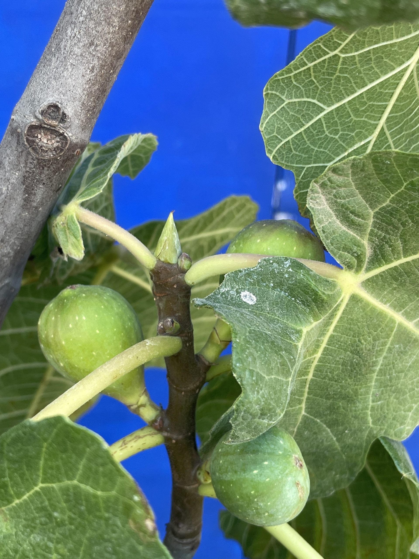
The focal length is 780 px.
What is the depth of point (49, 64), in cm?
25.9
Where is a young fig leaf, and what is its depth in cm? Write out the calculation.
Pixel: (169, 242)
Edges: (167, 262), (170, 212)
Apparent size = √((170 - 167)² + (262 - 212)²) = 50 px
True size ≈ 1.8 cm
Distance from the camera = focal length · true size / apparent size = 780 · 1.8 / 50 = 28.1 cm
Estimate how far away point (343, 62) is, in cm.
27.7
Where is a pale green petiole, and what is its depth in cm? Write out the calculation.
Pixel: (245, 261)
Edges: (189, 268), (339, 268)
Apparent size = 339 - 189 = 150 px
True size ≈ 5.1 cm
Distance from the camera = focal length · true size / apparent size = 780 · 5.1 / 150 = 26.5 cm
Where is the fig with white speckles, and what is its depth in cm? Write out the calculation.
Pixel: (91, 335)
Edges: (57, 295), (141, 394)
Apparent size = √((141 - 57)² + (394 - 295)²) = 130 px
True size ≈ 4.6 cm
Distance from the camera = focal length · true size / apparent size = 780 · 4.6 / 130 = 27.6 cm
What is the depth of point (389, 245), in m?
0.26
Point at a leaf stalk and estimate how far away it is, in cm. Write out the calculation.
Pixel: (110, 375)
Edges: (33, 420), (179, 338)
Apparent size = √((179 - 33)² + (420 - 338)²) = 167 px
True size ≈ 5.4 cm
Distance from the camera = focal length · true size / apparent size = 780 · 5.4 / 167 = 25.2 cm
